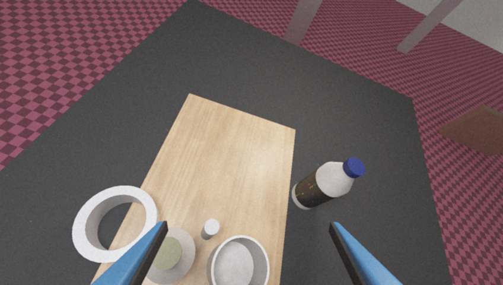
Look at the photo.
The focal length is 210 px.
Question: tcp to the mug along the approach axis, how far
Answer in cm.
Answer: 17.1 centimetres

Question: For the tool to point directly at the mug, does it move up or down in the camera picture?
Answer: down

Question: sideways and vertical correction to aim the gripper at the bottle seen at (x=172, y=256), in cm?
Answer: left: 7.9 centimetres, down: 10.5 centimetres

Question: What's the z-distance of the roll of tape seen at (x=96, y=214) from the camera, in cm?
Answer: 31.0 centimetres

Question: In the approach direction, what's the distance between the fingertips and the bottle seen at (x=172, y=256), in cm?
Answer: 7.2 centimetres

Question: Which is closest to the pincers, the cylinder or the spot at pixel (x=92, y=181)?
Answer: the cylinder

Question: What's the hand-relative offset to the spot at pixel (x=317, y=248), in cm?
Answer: right: 13.1 centimetres, down: 25.6 centimetres, forward: 22.0 centimetres

